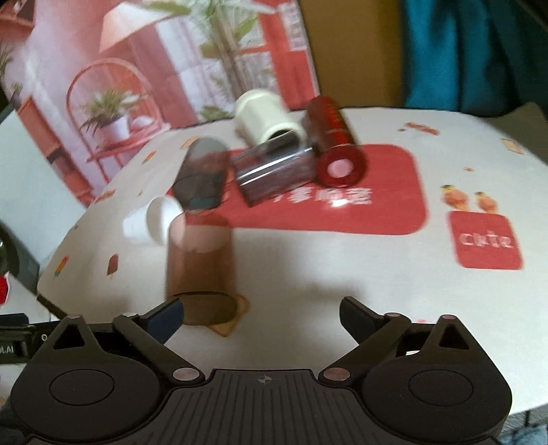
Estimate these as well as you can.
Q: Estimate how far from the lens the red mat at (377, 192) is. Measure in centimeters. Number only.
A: 27.0
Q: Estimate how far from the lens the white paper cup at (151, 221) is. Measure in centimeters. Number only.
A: 26.6
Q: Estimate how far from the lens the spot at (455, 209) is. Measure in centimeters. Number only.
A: 22.3
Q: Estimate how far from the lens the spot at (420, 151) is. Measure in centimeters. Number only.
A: 29.7
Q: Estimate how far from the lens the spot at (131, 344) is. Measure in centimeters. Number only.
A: 6.7
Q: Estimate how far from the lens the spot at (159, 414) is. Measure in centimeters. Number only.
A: 4.0
